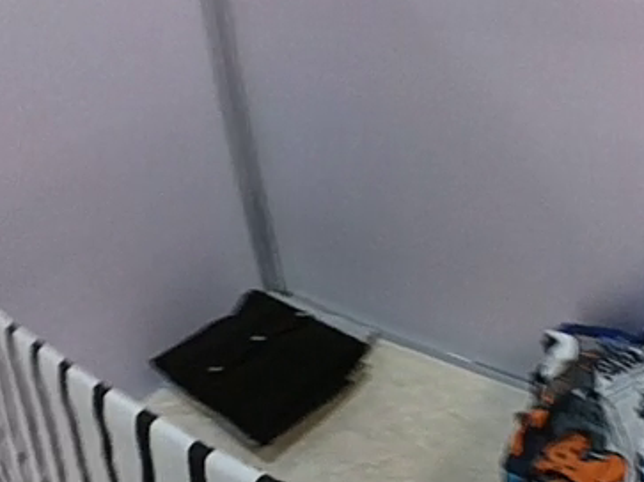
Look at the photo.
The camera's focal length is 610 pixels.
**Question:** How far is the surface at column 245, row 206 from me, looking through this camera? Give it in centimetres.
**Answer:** 105.6cm

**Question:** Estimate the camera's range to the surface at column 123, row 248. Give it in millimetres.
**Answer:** 886mm

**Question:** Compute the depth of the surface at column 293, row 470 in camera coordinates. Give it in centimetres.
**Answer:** 73.1cm

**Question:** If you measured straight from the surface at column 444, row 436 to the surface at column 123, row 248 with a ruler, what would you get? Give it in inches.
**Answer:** 21.1in

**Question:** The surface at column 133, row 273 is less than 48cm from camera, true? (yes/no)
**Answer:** no

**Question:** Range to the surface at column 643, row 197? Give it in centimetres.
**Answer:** 57.1cm

